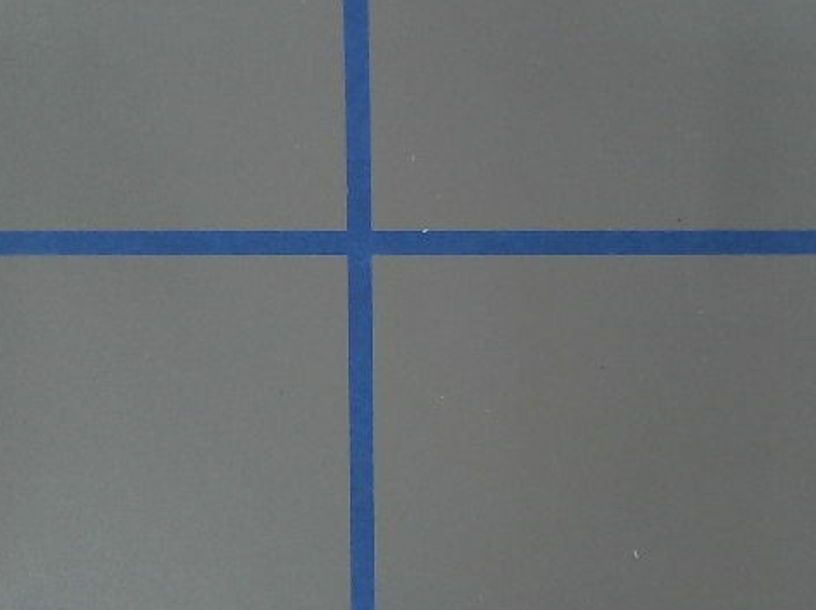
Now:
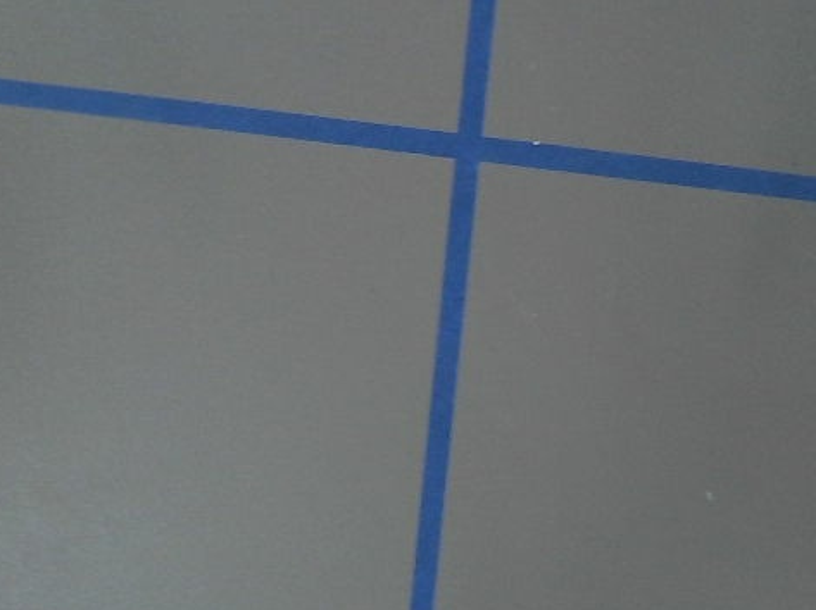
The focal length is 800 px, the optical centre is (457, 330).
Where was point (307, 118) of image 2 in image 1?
[199, 233]
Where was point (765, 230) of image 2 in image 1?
[660, 288]
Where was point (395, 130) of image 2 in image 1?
[286, 234]
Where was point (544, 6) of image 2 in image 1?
[415, 99]
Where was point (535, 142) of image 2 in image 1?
[424, 230]
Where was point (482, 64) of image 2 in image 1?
[362, 162]
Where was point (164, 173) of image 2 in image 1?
[66, 302]
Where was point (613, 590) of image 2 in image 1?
out of view
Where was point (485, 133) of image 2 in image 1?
[374, 227]
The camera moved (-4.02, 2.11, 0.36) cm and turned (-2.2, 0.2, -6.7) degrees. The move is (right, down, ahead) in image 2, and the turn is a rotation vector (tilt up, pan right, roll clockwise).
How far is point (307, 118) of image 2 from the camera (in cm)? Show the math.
In image 1: (199, 233)
Lens distortion: small
With the camera's turn undone = (199, 233) rotated by (2.2, -0.2, 6.7) degrees = (209, 172)
Disparity in x = 209 − 307 = -98 px
Pixels from centre = 209 − 457 = -248 px
Depth = (focal length × move right − pixels from centre × move ahead) / disparity = (800 × (-4.02) − (-248) × 0.36) / (-98) = (-3216 − (-89.28)) / (-98) = -3126.72 / (-98) = 31.9 cm
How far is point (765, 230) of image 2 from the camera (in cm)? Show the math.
In image 1: (660, 288)
Lens distortion: small
With the camera's turn undone = (660, 288) rotated by (2.2, -0.2, 6.7) degrees = (663, 281)
Disparity in x = 663 − 765 = -102 px
Pixels from centre = 663 − 457 = 206 px
Depth = (focal length × move right − pixels from centre × move ahead) / disparity = (800 × (-4.02) − 206 × 0.36) / (-102) = (-3216 − 74.16) / (-102) = -3290.16 / (-102) = 32.3 cm
